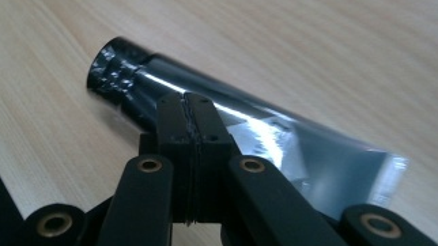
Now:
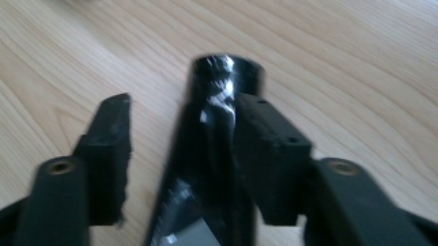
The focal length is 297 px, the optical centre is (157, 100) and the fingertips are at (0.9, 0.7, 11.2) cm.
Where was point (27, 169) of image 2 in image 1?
[76, 90]
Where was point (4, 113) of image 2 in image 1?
[60, 46]
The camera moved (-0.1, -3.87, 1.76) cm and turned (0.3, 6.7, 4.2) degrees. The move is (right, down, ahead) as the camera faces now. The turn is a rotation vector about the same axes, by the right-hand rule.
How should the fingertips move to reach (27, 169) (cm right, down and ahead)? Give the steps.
Same point in image 1: (76, 90)
Lens distortion: small
Corrected for the turn = (76, 90) rotated by (-0.3, -6.7, -4.2) degrees = (37, 99)
Shift in y = 99 - 169 = -70 px
Pixels from centre = 99 - 100 = -1 px
Depth = (focal length · move down - pixels from centre · move ahead) / shift = (297 · (-3.87) - (-1) · 1.76) / (-70) = (-1149.39 - (-1.76)) / (-70) = -1147.63 / (-70) = 16.4 cm
Right of the camera = (x - centre x) · depth / focal length = (27 - 157) · 16.4 / 297 = -7.2 cm
Down from the camera = (y - centre y) · depth / focal length = (169 - 100) · 16.4 / 297 = 3.8 cm
From the fingertips = (right, down, depth) - fingertips = (-7.2, 3.8, 16.4) - (0.9, 0.7, 11.2) = (-8.1, 3.1, 5.2) cm
Would closing now pinch that exact spot? no
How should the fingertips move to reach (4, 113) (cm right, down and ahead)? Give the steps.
Same point in image 1: (60, 46)
Lens distortion: small
Corrected for the turn = (60, 46) rotated by (-0.3, -6.7, -4.2) degrees = (16, 54)
Shift in y = 54 - 113 = -59 px
Pixels from centre = 54 - 100 = -46 px
Depth = (focal length · move down - pixels from centre · move ahead) / shift = (297 · (-3.87) - (-46) · 1.76) / (-59) = (-1149.39 - (-80.96)) / (-59) = -1068.43 / (-59) = 18.1 cm
Right of the camera = (x - centre x) · depth / focal length = (4 - 157) · 18.1 / 297 = -9.3 cm
Down from the camera = (y - centre y) · depth / focal length = (113 - 100) · 18.1 / 297 = 0.8 cm
From the fingertips = (right, down, depth) - fingertips = (-9.3, 0.8, 18.1) - (0.9, 0.7, 11.2) = (-10.2, 0.1, 6.9) cm
Would closing now pinch that exact spot? no
